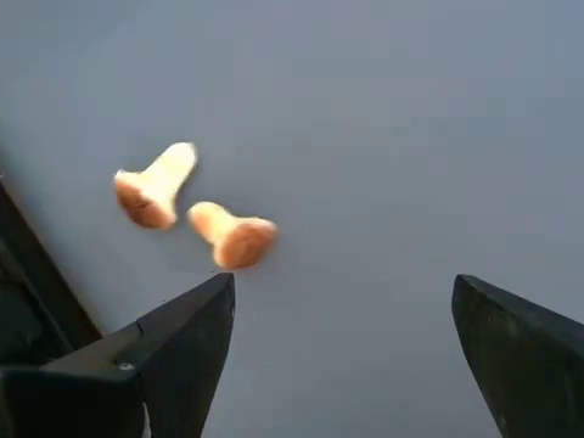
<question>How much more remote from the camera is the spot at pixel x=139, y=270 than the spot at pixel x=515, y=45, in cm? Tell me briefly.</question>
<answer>I'd say 3.7 cm.</answer>
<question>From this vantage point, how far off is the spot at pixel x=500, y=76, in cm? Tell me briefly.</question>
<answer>Close to 16.1 cm.</answer>
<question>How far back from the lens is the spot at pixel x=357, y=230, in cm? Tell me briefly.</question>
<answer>It's roughly 17.9 cm from the lens.</answer>
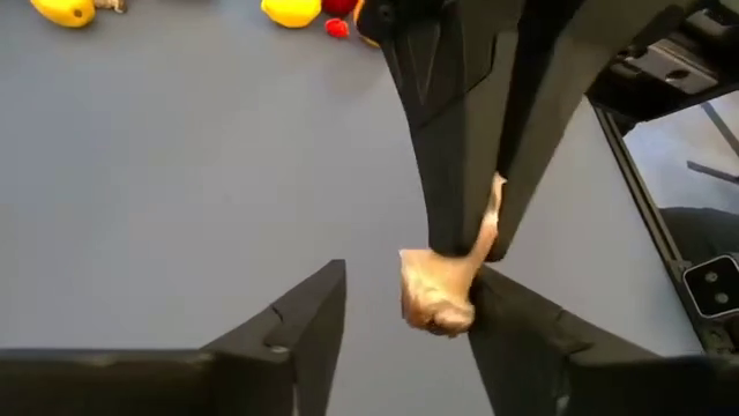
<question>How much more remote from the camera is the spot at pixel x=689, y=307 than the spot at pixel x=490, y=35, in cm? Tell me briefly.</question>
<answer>I'd say 24.4 cm.</answer>
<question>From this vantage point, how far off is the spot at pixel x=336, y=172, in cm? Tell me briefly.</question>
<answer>Close to 35.2 cm.</answer>
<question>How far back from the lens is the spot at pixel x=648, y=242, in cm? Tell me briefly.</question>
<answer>It's roughly 36.7 cm from the lens.</answer>
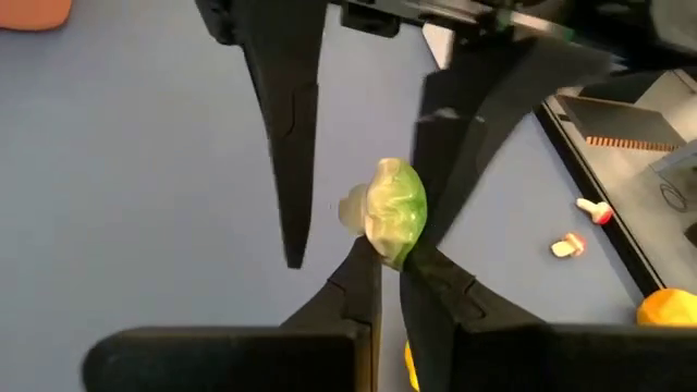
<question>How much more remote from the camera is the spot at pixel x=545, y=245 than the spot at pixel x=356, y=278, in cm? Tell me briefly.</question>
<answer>I'd say 30.8 cm.</answer>
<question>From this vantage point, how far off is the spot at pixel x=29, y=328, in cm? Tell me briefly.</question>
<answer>Close to 19.5 cm.</answer>
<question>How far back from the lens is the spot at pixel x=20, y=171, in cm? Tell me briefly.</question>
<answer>It's roughly 23.7 cm from the lens.</answer>
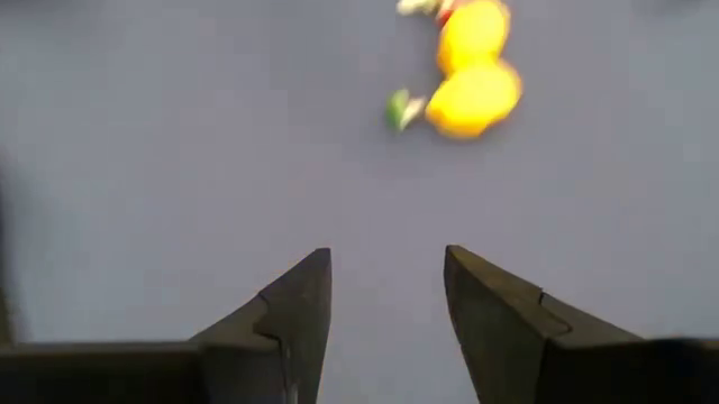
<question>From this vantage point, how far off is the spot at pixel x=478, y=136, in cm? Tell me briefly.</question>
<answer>Close to 30.3 cm.</answer>
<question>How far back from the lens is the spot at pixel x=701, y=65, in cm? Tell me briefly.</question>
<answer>It's roughly 31.4 cm from the lens.</answer>
